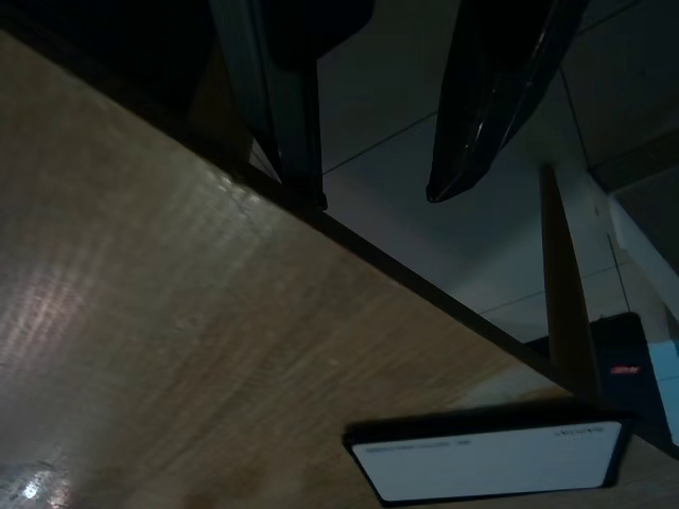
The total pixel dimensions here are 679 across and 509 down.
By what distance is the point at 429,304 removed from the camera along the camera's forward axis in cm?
11.2

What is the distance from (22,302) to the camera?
0.124m

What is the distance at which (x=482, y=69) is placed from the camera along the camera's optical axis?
70 millimetres

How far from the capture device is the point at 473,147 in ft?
0.270

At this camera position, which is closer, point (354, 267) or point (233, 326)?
point (354, 267)

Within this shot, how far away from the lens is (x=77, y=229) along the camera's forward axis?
10.2 centimetres

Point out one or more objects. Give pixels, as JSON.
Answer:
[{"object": "white-screened phone", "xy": [488, 460]}]

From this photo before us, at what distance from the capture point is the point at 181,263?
0.107 meters

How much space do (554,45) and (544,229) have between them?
2.441 ft

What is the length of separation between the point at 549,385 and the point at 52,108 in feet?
0.486

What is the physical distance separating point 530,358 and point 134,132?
0.402ft

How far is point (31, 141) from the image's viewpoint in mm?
86

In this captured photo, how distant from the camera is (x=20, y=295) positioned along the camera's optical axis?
0.122m

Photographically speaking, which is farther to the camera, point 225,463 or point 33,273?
point 225,463

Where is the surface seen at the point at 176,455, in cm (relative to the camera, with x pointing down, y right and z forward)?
(8.5, -7.2, 18.7)

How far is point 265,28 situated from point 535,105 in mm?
46

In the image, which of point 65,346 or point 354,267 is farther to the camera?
point 65,346

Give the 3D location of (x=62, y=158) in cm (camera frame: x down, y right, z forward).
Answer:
(-2.2, -5.8, 8.8)
